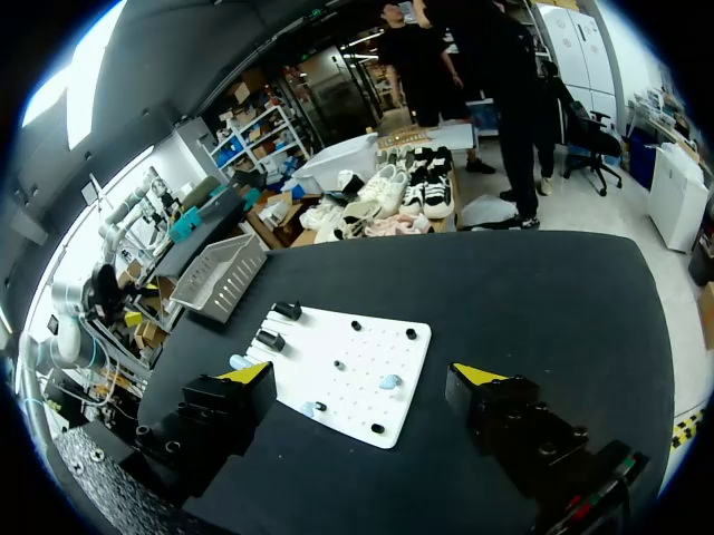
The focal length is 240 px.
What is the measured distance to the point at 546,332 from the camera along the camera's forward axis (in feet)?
0.694

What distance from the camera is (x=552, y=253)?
0.269m

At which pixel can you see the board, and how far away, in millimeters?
(357, 390), 260 millimeters

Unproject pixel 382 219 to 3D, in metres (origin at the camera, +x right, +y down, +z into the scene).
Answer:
(0.079, -0.240, 0.905)

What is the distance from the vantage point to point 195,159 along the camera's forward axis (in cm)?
360.4

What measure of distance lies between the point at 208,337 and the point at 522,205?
5.417 feet

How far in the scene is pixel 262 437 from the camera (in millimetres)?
263

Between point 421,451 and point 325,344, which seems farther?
point 325,344

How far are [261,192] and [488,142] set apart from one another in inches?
129.17

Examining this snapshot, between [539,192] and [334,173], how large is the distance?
5.144 ft

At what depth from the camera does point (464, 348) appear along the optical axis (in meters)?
0.250

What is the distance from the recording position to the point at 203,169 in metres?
3.809

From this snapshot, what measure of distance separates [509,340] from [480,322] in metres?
0.045

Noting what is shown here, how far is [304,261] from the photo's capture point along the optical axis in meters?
0.510

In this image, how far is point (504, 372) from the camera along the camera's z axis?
20.9cm

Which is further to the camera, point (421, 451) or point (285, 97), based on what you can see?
point (285, 97)

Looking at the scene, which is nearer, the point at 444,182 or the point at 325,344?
the point at 325,344

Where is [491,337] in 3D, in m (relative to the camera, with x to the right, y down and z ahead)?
(0.153, 0.068, 0.243)
